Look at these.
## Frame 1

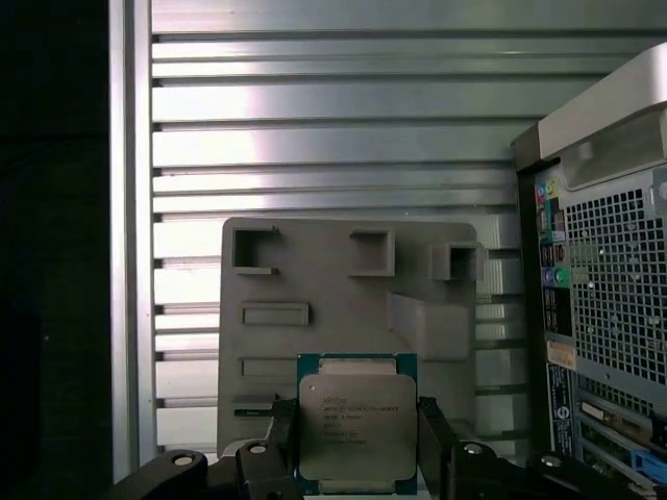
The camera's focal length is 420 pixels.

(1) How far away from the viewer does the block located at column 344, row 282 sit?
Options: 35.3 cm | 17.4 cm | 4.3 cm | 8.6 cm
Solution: 35.3 cm
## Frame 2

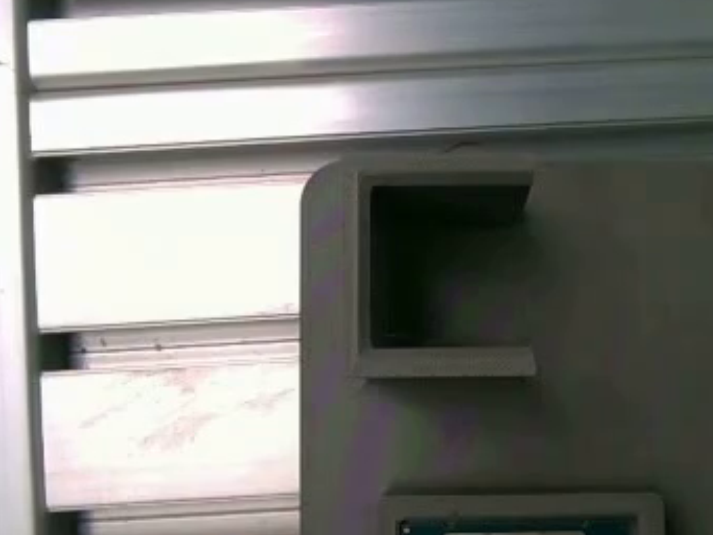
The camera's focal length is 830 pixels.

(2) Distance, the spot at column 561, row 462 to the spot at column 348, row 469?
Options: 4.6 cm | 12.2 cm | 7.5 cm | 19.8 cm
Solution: 4.6 cm
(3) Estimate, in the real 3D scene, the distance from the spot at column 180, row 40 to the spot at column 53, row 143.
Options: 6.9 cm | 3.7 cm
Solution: 3.7 cm
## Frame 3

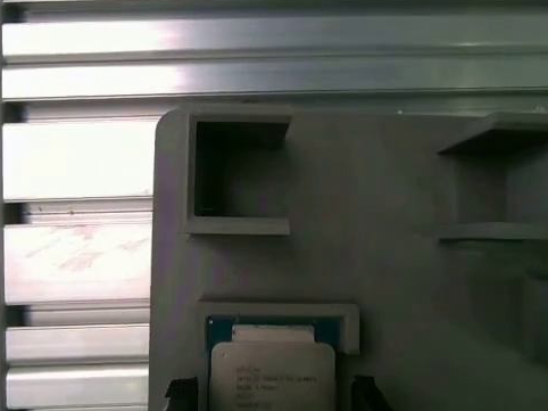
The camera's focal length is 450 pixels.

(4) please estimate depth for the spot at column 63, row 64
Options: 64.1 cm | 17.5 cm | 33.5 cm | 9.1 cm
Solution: 17.5 cm
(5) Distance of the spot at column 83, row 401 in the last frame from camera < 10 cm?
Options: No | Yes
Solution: No
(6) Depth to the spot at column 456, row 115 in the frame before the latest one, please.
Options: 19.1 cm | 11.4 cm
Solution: 19.1 cm
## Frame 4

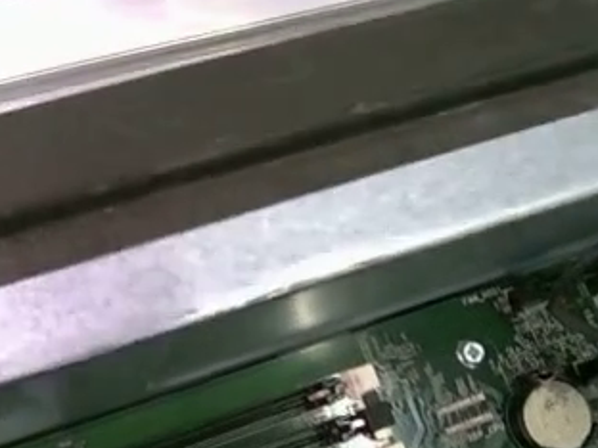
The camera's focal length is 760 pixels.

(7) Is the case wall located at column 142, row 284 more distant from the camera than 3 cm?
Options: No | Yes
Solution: Yes
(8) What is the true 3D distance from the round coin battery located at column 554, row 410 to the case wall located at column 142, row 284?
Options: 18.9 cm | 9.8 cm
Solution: 18.9 cm
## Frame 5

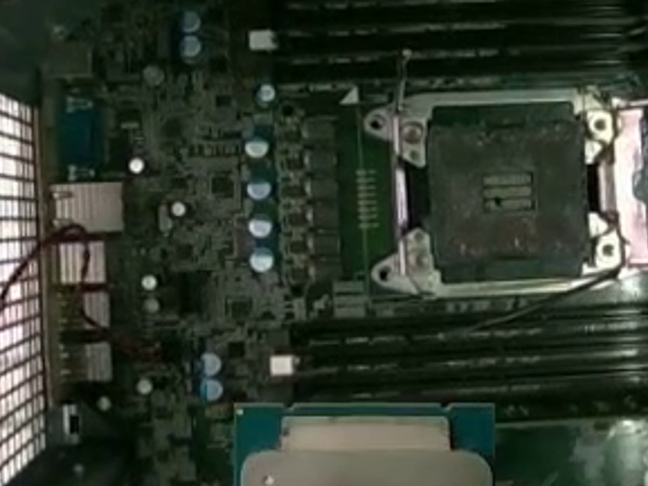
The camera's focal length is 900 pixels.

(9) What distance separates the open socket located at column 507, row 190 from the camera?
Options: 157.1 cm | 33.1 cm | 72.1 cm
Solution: 33.1 cm
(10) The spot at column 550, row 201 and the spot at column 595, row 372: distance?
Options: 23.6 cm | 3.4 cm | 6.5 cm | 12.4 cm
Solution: 6.5 cm
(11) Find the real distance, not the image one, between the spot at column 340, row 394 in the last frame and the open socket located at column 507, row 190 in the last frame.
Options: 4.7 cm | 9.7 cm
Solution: 9.7 cm
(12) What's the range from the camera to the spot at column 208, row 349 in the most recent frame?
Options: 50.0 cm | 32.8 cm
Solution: 32.8 cm
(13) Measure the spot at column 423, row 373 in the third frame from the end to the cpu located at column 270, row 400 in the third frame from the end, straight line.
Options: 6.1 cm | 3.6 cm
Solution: 6.1 cm
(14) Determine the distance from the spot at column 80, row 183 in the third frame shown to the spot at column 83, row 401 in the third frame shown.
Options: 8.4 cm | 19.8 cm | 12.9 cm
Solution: 8.4 cm
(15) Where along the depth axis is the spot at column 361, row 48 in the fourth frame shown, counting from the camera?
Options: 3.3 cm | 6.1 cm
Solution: 6.1 cm
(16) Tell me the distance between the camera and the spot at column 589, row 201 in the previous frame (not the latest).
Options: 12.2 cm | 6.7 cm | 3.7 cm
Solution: 6.7 cm
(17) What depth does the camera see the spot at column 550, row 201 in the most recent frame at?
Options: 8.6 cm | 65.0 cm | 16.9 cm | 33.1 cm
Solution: 33.1 cm
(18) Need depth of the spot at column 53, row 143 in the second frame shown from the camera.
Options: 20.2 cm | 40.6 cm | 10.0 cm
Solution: 20.2 cm
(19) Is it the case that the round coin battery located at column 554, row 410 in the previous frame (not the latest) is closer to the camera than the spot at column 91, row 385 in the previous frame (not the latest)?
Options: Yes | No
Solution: No
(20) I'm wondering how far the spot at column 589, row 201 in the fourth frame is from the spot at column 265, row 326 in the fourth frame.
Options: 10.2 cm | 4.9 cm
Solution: 10.2 cm
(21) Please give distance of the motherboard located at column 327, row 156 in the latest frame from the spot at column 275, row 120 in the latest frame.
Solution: 2.4 cm
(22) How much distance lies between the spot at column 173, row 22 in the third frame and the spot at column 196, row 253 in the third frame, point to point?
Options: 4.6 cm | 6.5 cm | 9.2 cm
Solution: 9.2 cm
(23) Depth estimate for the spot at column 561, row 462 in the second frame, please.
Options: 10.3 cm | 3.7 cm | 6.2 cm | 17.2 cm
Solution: 17.2 cm
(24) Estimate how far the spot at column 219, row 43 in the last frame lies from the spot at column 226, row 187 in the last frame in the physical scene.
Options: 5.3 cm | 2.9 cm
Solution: 5.3 cm
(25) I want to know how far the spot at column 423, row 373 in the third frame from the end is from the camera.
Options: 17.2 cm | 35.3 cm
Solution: 17.2 cm
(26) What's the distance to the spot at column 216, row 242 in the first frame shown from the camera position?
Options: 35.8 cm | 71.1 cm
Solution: 35.8 cm
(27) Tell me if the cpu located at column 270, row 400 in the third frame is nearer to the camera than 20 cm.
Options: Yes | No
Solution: Yes
